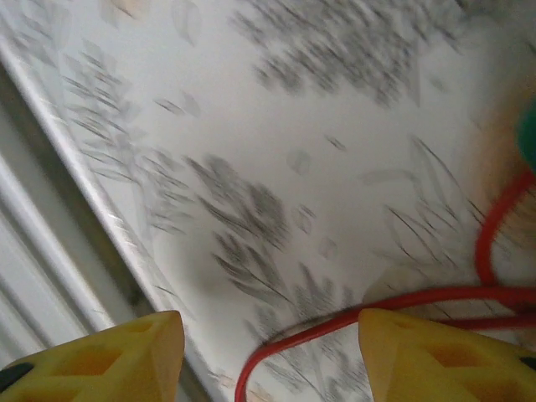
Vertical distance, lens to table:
3 inches.
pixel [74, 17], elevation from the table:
0 inches.
